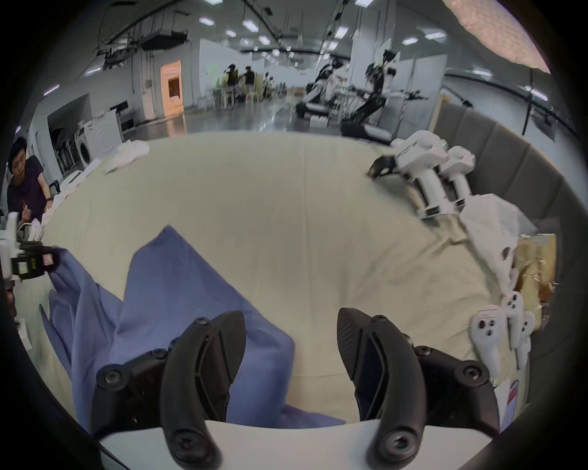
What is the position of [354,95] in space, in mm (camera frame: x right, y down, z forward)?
(1149, -2680, 2491)

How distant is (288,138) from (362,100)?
2.090 meters

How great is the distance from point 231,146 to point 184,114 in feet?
19.664

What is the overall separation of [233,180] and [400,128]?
323.5 cm

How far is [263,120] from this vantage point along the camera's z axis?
2.956 meters

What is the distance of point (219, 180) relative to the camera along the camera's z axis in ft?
1.136

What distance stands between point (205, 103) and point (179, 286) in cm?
668.1

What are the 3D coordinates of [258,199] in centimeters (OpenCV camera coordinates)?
(-6.6, -6.6, 30.9)

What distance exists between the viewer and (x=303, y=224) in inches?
10.76

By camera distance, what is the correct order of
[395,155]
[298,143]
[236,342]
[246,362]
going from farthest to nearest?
[298,143] → [395,155] → [246,362] → [236,342]

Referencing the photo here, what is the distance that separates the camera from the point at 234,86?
402.9cm

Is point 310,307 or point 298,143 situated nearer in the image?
point 310,307

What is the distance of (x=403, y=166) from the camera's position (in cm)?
34.7

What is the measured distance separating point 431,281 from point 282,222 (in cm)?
26.1

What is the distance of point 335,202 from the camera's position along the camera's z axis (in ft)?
1.061

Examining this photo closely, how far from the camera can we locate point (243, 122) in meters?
2.785

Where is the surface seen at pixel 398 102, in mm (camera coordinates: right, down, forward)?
(1903, -2429, 2195)

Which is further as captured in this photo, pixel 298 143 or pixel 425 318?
pixel 298 143

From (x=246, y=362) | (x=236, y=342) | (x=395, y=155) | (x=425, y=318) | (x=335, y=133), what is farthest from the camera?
(x=335, y=133)

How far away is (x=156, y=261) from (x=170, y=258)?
0.024 m

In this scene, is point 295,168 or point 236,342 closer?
point 236,342

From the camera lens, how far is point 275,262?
22.1 cm

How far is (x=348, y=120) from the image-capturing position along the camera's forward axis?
6.461 ft
